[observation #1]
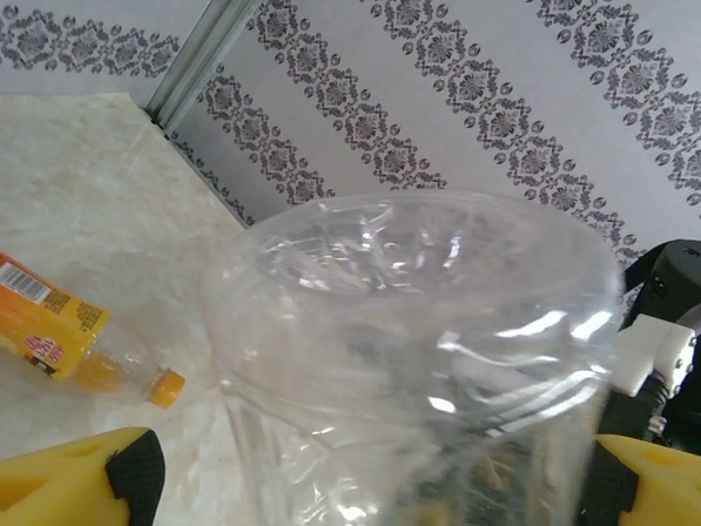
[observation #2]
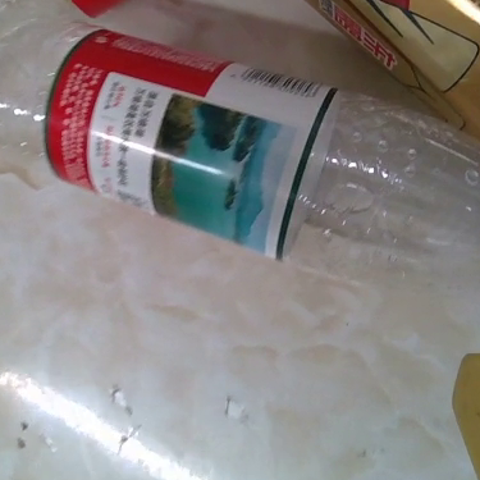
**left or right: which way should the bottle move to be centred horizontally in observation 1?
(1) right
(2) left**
(1)

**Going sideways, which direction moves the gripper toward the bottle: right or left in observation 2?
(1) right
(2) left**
(1)

